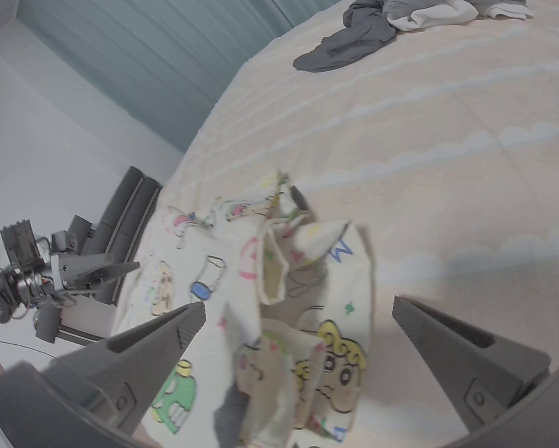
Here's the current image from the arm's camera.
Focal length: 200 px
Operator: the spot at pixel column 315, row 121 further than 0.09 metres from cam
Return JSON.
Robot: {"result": true}
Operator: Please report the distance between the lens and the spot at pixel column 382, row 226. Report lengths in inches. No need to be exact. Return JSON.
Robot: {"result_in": 5}
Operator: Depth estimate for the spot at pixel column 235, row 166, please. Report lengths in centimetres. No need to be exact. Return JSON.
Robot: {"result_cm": 29}
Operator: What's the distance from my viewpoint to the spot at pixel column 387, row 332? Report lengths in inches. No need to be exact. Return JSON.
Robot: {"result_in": 4}
